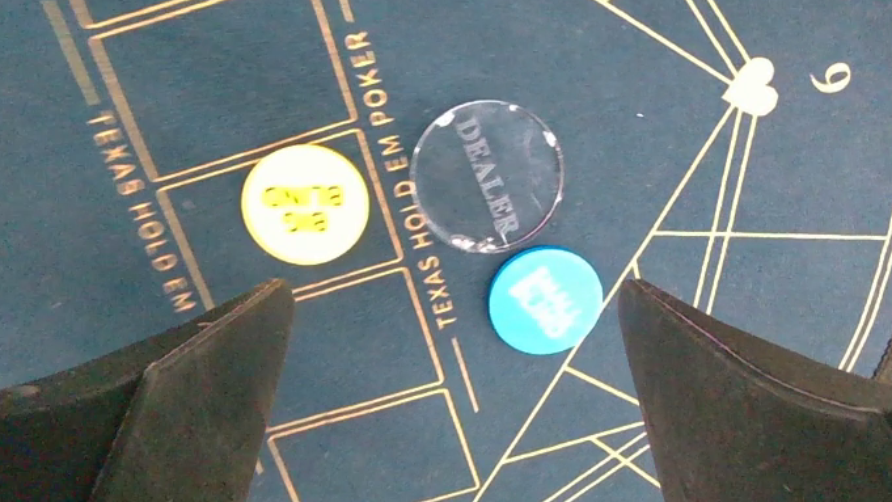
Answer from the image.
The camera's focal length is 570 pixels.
Operator: Which way would a fan aimed from the yellow disc at (303, 198) at the blue small-blind disc at (546, 287) push the air, right or left as seen by the camera?
a: left b: right
Robot: b
Operator: If the yellow disc at (303, 198)'s image x-coordinate (increasing rightward) were mistakenly reported using the blue small-blind disc at (546, 287)'s, would the value be too large or too small?
a: too small b: too large
Robot: b
